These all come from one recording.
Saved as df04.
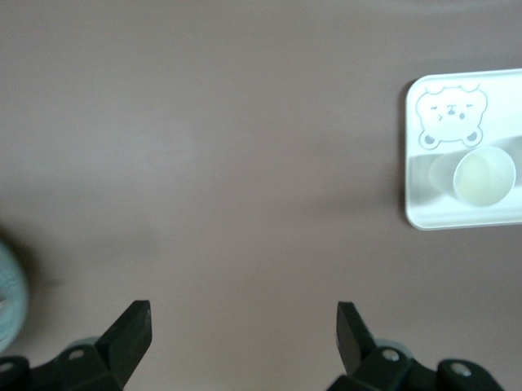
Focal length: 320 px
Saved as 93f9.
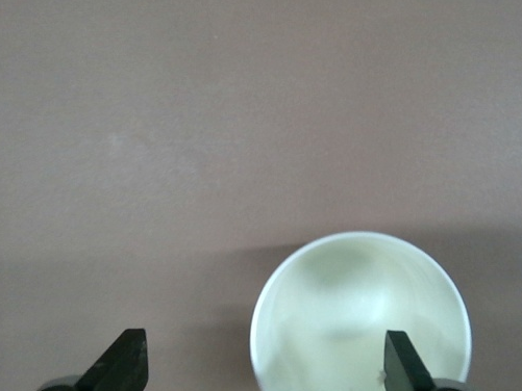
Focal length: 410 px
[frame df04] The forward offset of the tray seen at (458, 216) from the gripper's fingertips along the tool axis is 0.310 m.
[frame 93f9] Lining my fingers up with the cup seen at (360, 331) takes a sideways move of 0.046 m right.
